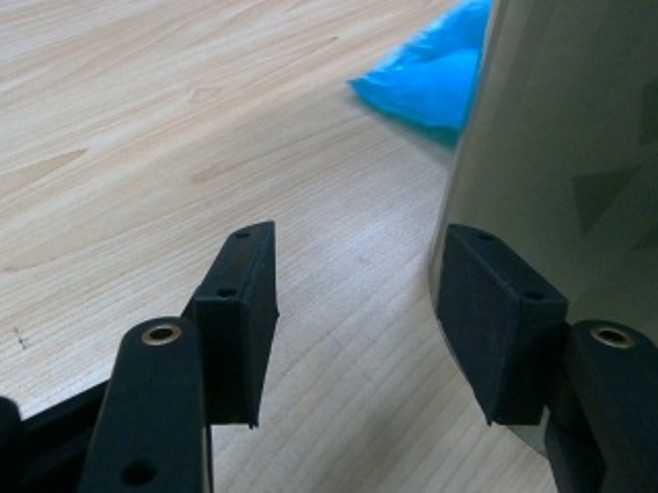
Query: Could you estimate how far the point at [603, 38] is from the camera? Measure in millimeters.
Result: 94 mm
Query: How far is the point at [231, 463] away from the point at [554, 247]? Measure in millimeters.
Result: 126 mm
Query: Camera-to-bag range? Measure in millimeters.
Result: 266 mm
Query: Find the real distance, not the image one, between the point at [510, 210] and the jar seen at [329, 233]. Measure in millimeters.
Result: I can't spot any jar.
